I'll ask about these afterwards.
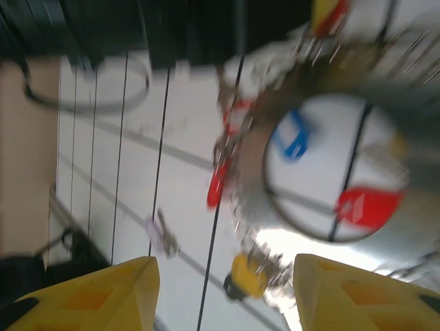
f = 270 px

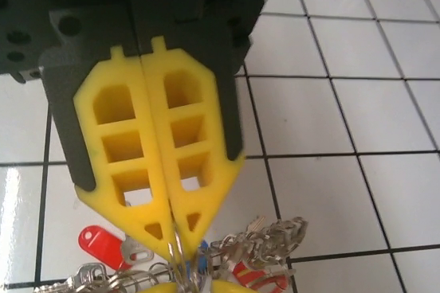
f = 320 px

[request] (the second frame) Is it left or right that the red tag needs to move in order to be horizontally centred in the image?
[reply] right
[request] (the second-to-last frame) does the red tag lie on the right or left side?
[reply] right
